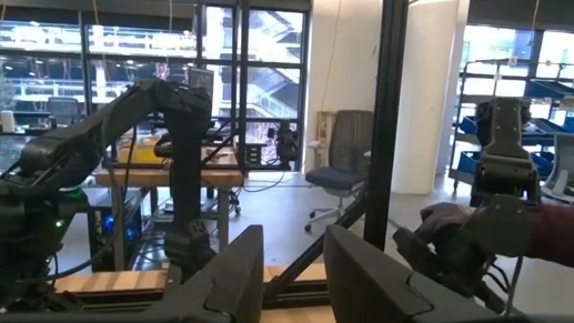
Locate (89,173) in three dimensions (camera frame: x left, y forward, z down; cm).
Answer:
(25.1, 44.1, 1.5)

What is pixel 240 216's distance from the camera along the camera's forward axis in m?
3.616

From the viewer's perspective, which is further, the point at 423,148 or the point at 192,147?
the point at 423,148

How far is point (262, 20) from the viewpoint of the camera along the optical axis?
4.420 m

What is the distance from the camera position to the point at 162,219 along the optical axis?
2.920m

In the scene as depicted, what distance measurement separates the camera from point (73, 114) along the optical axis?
4.086 m

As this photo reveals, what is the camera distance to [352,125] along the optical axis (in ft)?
12.192

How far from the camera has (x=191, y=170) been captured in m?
0.642

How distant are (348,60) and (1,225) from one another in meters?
4.358

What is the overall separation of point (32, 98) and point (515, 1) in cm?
603.6

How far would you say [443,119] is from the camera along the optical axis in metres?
4.556

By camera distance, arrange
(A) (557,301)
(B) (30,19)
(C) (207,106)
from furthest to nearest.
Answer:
(B) (30,19)
(A) (557,301)
(C) (207,106)

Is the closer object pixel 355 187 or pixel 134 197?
pixel 134 197

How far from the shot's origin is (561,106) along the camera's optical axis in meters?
4.787

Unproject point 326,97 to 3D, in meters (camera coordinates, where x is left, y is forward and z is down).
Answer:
(-0.475, 4.442, -0.778)

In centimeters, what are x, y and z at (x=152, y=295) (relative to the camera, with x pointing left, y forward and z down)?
(27.7, 71.2, 27.6)

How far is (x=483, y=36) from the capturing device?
4.779 meters

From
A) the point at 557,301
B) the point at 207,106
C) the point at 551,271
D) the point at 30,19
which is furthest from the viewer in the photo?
the point at 30,19

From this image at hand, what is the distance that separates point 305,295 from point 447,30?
4439 mm

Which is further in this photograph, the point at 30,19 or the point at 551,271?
the point at 30,19

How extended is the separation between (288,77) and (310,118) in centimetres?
58.0

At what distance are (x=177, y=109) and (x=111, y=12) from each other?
423.8 centimetres

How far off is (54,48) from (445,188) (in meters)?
5.134
